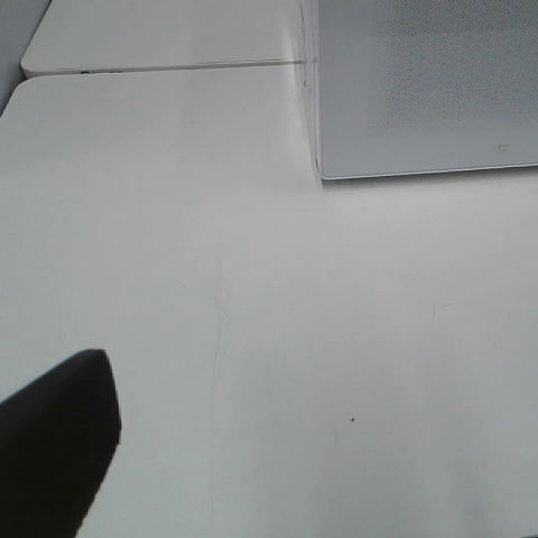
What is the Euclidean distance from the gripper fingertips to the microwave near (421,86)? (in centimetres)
Around 37.1 cm.
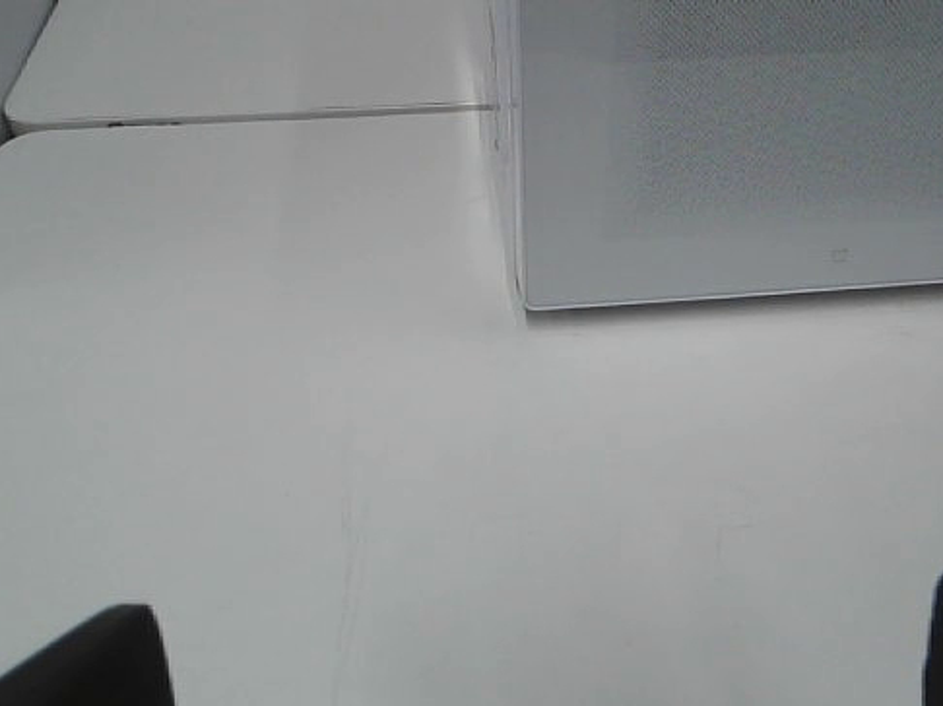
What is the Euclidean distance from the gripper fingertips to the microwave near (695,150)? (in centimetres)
Around 37.1 cm.
